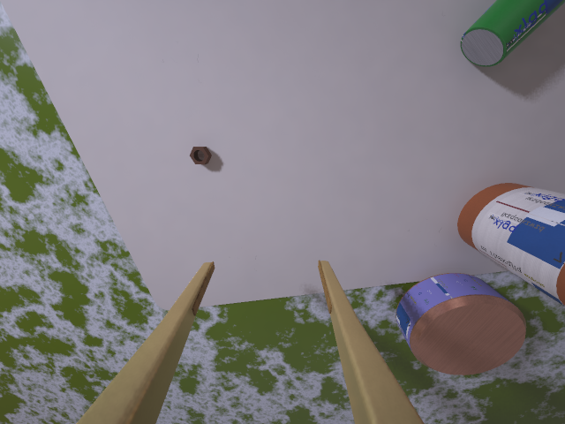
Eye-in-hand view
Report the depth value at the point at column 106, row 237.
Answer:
0.197 metres.
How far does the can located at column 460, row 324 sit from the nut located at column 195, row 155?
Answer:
About 0.240 metres.
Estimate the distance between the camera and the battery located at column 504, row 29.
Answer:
Maybe 0.105 metres.
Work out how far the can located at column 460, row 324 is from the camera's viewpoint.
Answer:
Roughly 0.159 metres.
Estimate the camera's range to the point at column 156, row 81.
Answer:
Roughly 0.148 metres.
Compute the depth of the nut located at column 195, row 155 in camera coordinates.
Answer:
Its depth is about 0.160 metres.
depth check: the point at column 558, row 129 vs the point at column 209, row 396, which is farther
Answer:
It's the point at column 209, row 396.
